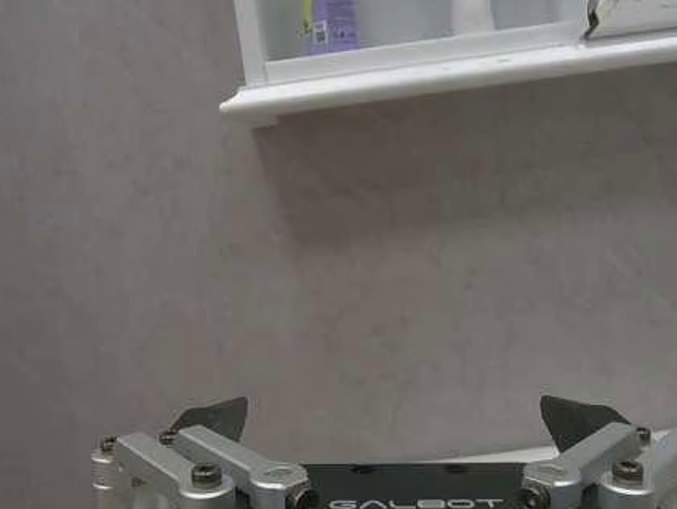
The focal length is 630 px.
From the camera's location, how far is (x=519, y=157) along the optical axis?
614 millimetres

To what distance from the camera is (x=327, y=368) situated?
0.653 metres

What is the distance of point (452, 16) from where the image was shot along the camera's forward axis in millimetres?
547

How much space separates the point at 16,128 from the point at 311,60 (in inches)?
12.67

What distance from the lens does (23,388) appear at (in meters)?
0.671

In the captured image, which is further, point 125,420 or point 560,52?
point 125,420

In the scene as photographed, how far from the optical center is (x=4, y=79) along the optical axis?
2.066ft

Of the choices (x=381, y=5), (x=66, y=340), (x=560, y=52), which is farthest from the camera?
(x=66, y=340)

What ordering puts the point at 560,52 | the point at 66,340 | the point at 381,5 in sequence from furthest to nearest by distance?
the point at 66,340 → the point at 381,5 → the point at 560,52

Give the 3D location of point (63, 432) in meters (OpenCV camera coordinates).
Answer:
(-0.293, 0.190, 0.677)

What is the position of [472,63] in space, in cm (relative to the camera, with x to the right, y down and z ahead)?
(10.6, -15.1, 49.6)

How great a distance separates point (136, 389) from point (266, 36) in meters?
0.382

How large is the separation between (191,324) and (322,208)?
0.181 m

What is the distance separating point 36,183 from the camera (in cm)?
64.2

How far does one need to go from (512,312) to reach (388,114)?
23.5cm

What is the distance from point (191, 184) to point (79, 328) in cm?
19.3

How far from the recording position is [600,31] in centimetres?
48.9

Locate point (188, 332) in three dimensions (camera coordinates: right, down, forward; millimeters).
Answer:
(-155, 80, 656)

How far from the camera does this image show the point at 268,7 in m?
0.580

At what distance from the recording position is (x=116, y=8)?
617mm

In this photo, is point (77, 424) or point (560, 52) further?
point (77, 424)

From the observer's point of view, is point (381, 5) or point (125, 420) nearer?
point (381, 5)

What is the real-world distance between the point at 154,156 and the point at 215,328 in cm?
18.4
